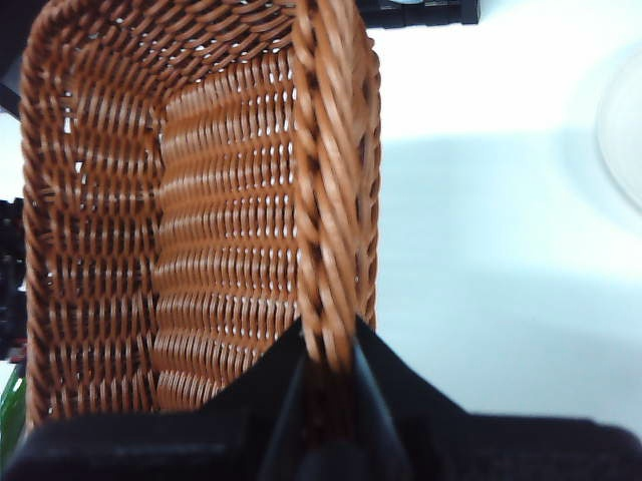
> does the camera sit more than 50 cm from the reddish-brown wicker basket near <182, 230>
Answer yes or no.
no
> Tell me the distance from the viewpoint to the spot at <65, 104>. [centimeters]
21.7 cm or so.
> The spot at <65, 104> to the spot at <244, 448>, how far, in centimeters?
Looks like 21.6 cm.
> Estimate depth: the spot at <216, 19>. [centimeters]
Close to 19.5 cm.
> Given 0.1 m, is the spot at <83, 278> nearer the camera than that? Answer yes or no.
no
